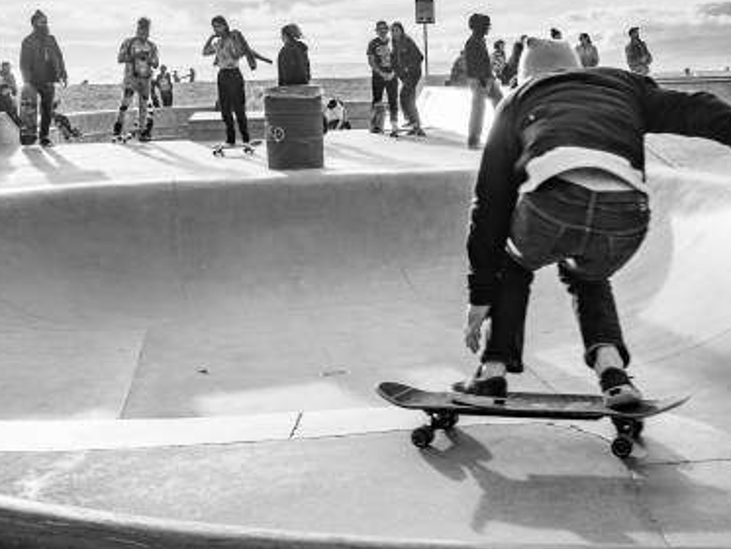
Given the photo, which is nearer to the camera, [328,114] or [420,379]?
[420,379]

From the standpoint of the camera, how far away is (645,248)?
8517 millimetres

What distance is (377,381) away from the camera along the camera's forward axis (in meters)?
6.83

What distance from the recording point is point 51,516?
100cm

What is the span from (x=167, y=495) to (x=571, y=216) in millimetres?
1630

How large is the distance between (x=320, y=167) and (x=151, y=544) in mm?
10648

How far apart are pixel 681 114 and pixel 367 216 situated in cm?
632

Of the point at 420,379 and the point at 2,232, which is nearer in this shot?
the point at 420,379

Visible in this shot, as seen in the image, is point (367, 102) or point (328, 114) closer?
point (328, 114)

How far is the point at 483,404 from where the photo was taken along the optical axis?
4.07m

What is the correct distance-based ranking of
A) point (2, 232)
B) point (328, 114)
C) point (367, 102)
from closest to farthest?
point (2, 232) < point (328, 114) < point (367, 102)

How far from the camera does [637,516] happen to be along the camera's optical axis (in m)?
3.17

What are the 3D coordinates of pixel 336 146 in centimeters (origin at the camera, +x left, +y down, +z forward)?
(42, -183, 1492)

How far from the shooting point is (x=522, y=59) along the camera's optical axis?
413cm

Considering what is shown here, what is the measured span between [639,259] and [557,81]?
4880 millimetres

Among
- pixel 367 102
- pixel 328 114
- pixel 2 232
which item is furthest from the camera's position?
pixel 367 102

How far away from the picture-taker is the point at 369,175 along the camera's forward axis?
34.0 ft

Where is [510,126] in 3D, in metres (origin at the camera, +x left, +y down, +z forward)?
(-0.54, -0.55, 3.89)

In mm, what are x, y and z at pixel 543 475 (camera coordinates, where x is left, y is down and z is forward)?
(-605, 681, 3542)

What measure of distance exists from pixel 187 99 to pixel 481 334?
1615 inches

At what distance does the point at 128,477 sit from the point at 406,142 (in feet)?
41.5

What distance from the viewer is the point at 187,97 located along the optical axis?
145ft

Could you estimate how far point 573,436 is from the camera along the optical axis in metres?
3.97
